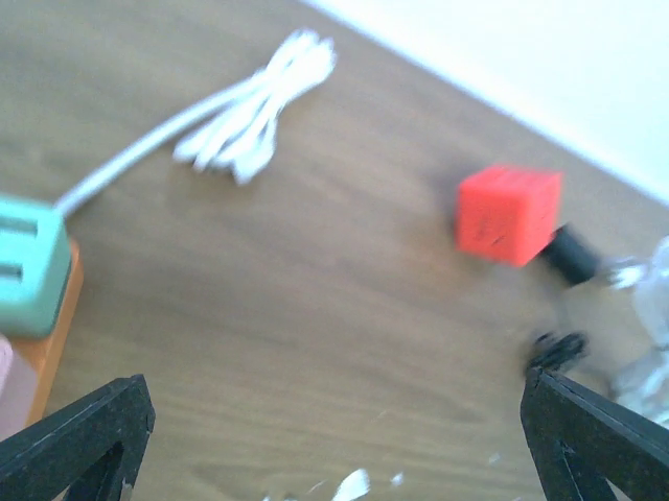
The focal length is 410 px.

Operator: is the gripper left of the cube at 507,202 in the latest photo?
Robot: yes
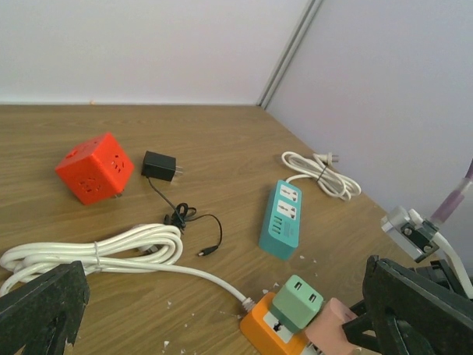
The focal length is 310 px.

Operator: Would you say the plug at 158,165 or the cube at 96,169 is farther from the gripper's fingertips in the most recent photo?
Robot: the plug
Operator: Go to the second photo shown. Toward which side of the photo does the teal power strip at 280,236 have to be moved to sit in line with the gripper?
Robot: left
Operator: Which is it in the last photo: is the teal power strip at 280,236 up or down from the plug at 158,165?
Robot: down
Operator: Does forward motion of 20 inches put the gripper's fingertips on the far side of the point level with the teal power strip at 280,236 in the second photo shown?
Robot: yes
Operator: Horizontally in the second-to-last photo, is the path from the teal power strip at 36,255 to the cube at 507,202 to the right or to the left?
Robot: right
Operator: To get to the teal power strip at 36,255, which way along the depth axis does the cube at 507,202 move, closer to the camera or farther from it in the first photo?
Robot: closer
